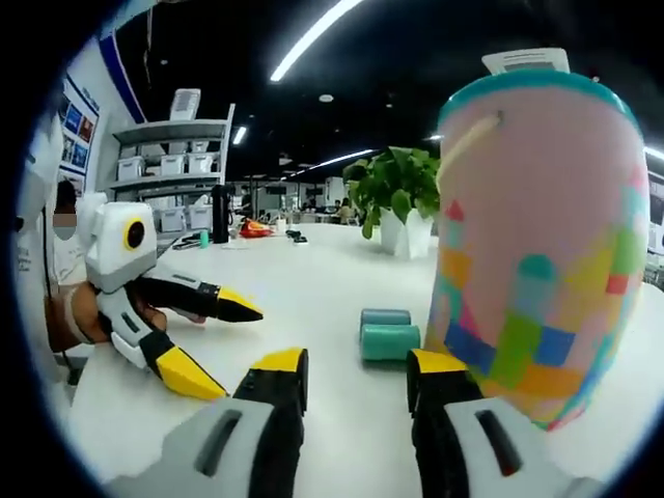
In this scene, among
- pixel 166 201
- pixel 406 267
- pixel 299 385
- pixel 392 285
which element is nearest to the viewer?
pixel 299 385

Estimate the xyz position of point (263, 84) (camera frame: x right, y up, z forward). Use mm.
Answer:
(-1238, 2414, 2231)

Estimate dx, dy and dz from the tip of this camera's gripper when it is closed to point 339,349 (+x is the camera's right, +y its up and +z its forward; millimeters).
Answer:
(-20, -29, 52)

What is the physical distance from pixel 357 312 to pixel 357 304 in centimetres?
2.2

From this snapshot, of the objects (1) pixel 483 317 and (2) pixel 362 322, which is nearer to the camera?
(1) pixel 483 317

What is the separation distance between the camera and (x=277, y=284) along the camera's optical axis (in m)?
0.33

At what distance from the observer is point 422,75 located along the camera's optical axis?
6.505 ft

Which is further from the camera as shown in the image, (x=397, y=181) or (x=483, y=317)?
(x=397, y=181)

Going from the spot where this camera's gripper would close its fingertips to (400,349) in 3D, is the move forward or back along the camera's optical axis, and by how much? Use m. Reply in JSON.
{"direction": "forward", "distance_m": 0.023}

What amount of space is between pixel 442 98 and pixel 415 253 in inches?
125.96

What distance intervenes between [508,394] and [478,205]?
106mm

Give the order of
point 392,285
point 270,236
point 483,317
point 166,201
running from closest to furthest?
point 483,317 < point 392,285 < point 270,236 < point 166,201

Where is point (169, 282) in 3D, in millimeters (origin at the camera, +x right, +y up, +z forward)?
(-169, -27, 151)

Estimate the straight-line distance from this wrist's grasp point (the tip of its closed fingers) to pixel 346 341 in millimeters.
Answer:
70

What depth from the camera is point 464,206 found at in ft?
0.37

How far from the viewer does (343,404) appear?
0.383ft

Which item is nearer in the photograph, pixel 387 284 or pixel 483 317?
pixel 483 317

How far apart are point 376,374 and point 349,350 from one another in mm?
38

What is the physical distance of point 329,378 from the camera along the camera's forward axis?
0.465 ft

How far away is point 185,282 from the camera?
0.16 m

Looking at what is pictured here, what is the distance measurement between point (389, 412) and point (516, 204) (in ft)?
0.45

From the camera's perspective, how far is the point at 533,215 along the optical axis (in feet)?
0.23

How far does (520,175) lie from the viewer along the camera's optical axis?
7.2 cm

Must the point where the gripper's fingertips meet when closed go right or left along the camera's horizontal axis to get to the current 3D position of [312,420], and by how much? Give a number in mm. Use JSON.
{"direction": "left", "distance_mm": 33}

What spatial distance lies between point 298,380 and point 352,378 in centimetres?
8.3

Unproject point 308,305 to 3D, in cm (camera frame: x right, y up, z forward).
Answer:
(-5.1, -6.5, 26.5)

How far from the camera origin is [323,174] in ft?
18.62
